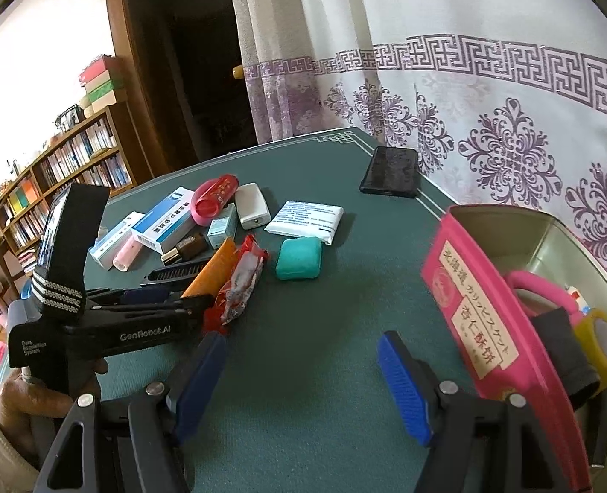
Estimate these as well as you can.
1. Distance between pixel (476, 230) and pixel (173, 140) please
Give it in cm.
213.5 centimeters
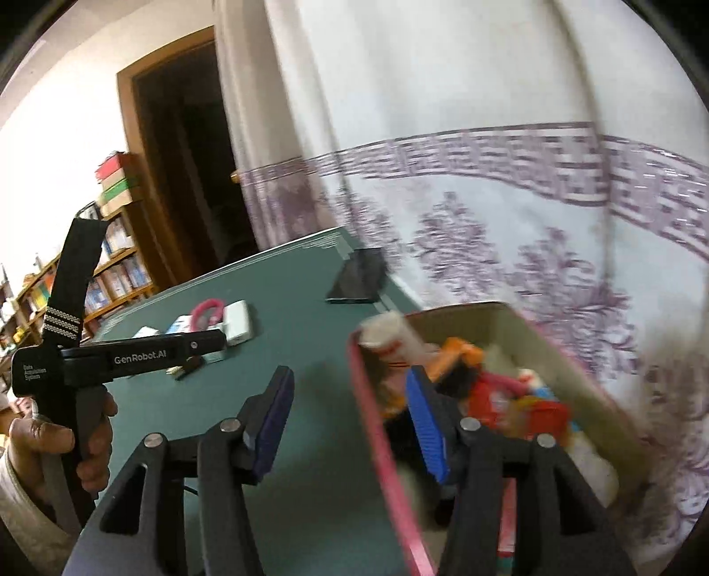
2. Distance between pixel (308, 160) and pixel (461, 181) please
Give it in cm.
64.3 centimeters
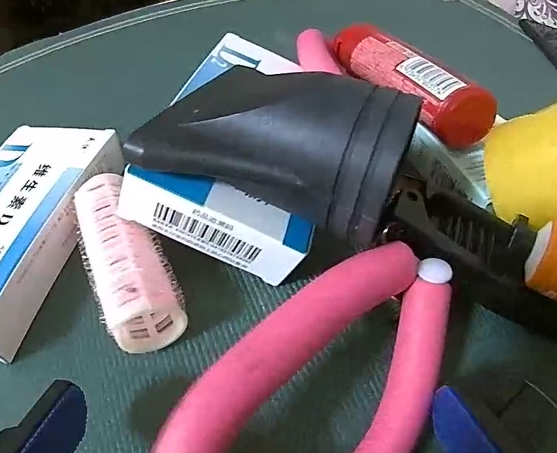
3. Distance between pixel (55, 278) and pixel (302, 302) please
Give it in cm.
10.4 centimeters
